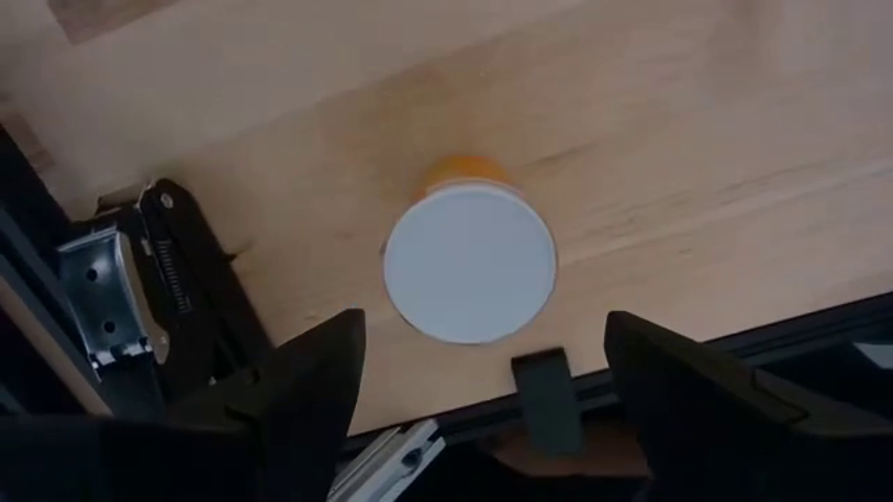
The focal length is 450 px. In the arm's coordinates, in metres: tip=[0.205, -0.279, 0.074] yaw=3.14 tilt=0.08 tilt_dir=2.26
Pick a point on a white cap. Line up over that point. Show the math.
White cap: at (469, 251)
Spot straight below the gripper: (487, 318)
Error right in the image ≈ -0.004 m
Error up in the image ≈ 0.019 m
Image right, in the arm's axes = (cos(yaw), sin(yaw)) = (cos(3.14), sin(3.14)) = (-1.000, 0.002)
Image up, in the arm's axes = (-sin(yaw), cos(yaw)) = (-0.002, -1.000)
Move = error right × image right + error up × image up = -0.004 × (-1.000, 0.002) + 0.019 × (-0.002, -1.000) = (0.004, -0.019) m
New position = tip + move = (0.205, -0.279) + (0.004, -0.019) = (0.209, -0.298) m
Length of the move = √(0.004² + (-0.019)²) = 0.019 m
Lined up before moving (within 0.02 m)? 0.019 < 0.02, so yes
